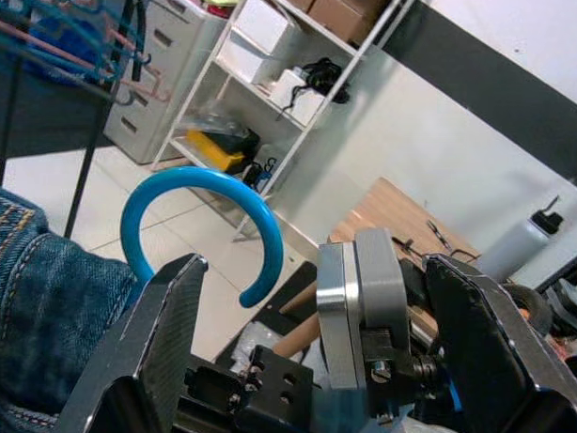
Relative to the camera, the point at <179, 141> sits at a depth of 160 cm.
Relative to the camera, the point at <497, 264> sits at a depth of 94 cm.
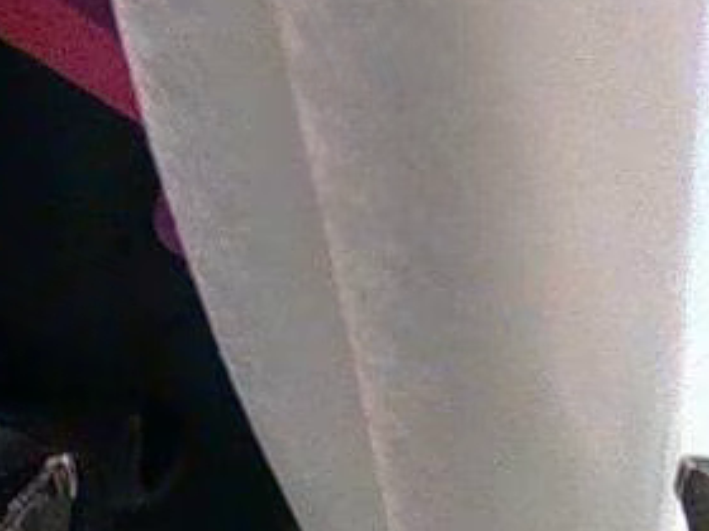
Relative to the camera, the point at <614, 294> sits at a depth of 9 cm.
Relative to the camera, the point at <515, 512> sits at a depth of 10 cm.
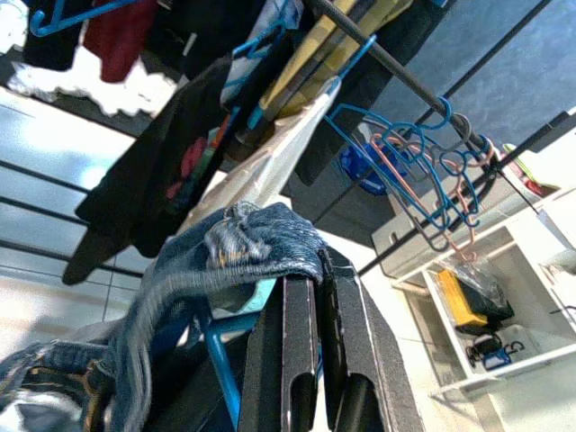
Relative to the camera, the point at <49, 94> sits at a depth of 118 cm.
Relative to the camera, the point at <324, 285> sits at a depth of 9 cm.
